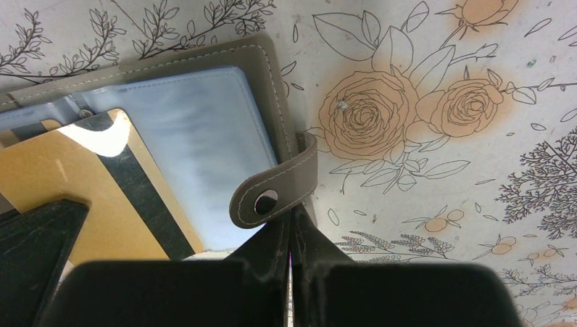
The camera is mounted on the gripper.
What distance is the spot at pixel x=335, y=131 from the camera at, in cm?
13.4 cm
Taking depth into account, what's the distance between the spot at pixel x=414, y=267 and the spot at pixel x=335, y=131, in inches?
4.1 in
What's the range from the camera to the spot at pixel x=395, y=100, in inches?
4.9 in
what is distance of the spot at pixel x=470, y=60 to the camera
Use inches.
4.6 in
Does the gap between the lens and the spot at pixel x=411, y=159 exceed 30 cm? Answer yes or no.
no
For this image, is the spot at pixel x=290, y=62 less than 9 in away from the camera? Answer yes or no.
yes
